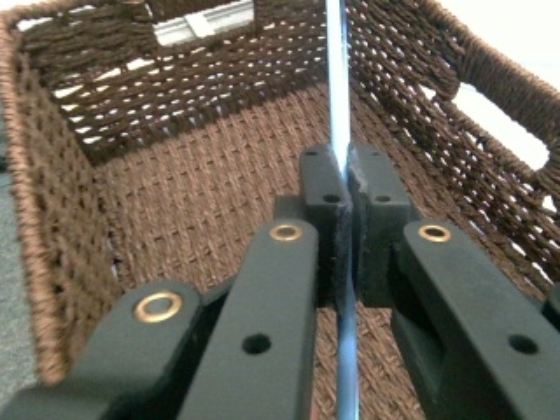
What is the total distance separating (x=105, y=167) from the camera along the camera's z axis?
1.040 feet

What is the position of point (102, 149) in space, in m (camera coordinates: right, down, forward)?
(-0.143, -0.049, 0.322)

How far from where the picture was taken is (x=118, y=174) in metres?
0.312

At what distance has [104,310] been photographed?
19.4cm

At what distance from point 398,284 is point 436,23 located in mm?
232

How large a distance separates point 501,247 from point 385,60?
17.4 centimetres

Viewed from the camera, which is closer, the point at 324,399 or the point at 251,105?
the point at 324,399

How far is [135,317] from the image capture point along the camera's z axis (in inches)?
2.48

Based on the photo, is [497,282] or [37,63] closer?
[497,282]

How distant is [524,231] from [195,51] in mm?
278

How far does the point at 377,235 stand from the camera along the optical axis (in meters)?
0.084

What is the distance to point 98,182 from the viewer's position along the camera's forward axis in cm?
30.7

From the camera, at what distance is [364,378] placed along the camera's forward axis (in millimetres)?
216

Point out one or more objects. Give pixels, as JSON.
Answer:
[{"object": "wire", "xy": [338, 123]}]

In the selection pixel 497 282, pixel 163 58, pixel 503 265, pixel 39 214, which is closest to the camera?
pixel 497 282

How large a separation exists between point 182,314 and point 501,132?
36.1cm

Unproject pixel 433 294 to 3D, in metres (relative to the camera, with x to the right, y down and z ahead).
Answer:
(0.026, 0.015, 0.063)

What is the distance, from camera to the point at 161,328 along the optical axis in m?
0.061
